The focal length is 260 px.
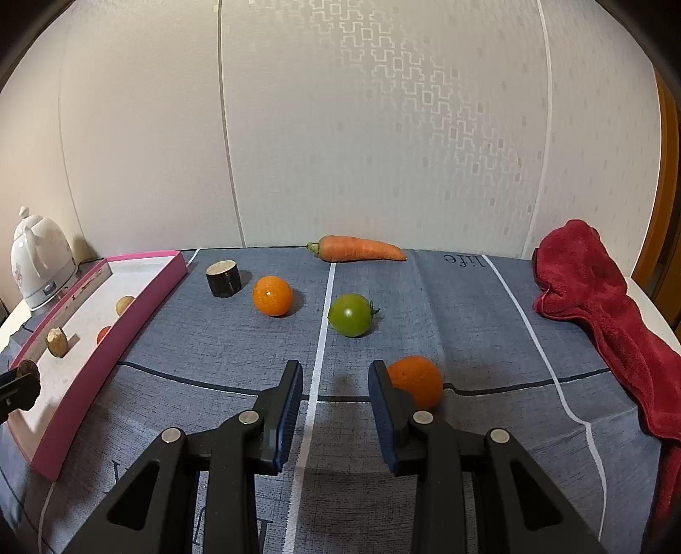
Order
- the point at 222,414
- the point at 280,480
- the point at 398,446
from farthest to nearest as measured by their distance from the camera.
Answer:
the point at 222,414 > the point at 280,480 > the point at 398,446

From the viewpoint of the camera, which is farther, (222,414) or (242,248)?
(242,248)

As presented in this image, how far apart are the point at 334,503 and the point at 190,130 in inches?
15.19

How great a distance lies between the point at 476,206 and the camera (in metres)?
0.271

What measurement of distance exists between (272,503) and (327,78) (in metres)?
0.353

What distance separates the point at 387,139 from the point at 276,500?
0.320 meters

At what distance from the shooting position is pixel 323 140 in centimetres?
24.7

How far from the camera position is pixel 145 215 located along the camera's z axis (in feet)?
1.024

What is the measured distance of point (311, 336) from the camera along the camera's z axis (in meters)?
0.207

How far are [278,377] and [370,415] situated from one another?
7.0cm

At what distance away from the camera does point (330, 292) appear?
25.0 centimetres

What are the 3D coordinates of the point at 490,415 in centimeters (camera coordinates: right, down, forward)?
(10.3, 7.8, 13.8)

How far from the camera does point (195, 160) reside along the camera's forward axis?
0.865 ft

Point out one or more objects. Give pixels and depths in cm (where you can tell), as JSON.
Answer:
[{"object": "red towel", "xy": [605, 315]}, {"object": "orange", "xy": [415, 382], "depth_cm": 13.1}, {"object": "carrot", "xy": [360, 248], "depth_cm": 28.4}, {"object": "blue-grey cloth", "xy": [447, 307], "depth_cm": 22.6}, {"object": "green tomato", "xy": [351, 314], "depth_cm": 19.0}]

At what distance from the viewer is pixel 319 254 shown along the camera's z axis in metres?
0.286

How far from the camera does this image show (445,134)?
226 mm

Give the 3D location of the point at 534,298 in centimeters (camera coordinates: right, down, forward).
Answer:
(22.2, 0.1, 23.1)

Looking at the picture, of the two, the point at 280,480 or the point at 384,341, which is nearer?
the point at 280,480
